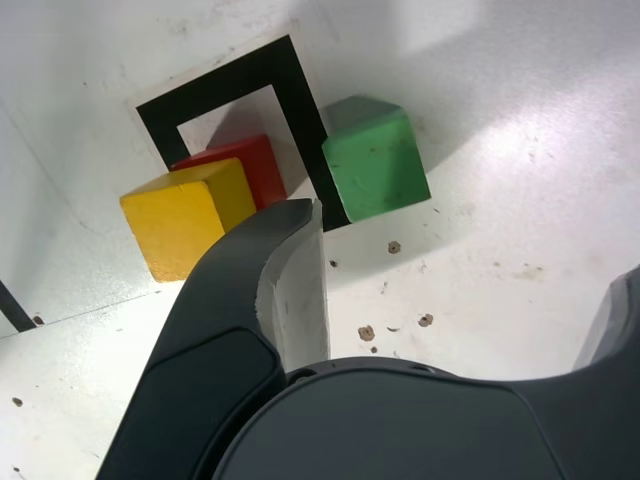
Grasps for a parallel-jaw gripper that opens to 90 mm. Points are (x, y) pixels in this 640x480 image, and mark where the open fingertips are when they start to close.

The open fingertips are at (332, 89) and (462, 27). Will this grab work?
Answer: No

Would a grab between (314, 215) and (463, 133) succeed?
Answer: Yes

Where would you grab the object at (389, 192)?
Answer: [[321, 177], [437, 139]]

